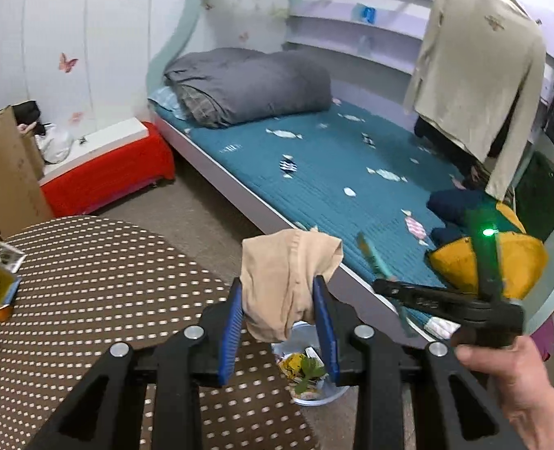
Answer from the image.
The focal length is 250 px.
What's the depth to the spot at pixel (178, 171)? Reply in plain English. Somewhere near 1.54 m.
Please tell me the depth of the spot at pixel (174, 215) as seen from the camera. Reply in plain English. That's 1.26 m.
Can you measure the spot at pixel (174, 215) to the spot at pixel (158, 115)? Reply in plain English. About 0.63 m, straight-line.
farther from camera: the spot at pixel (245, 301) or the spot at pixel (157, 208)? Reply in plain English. Probably the spot at pixel (157, 208).
